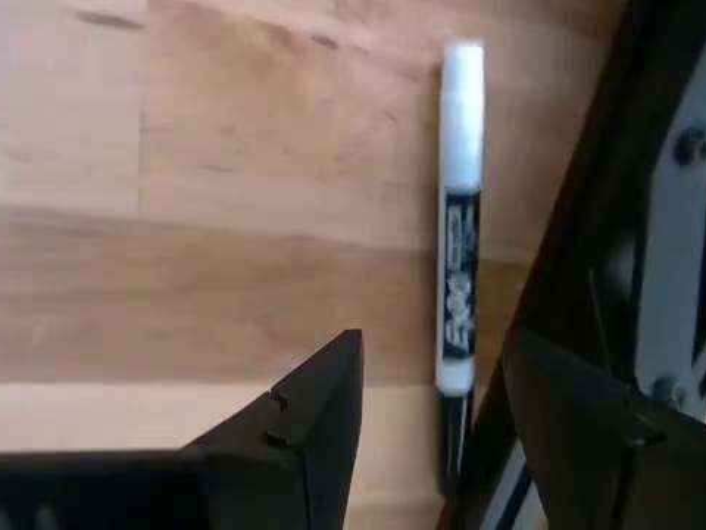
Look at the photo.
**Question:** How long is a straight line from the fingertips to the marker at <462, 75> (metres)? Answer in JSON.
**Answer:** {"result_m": 0.061}

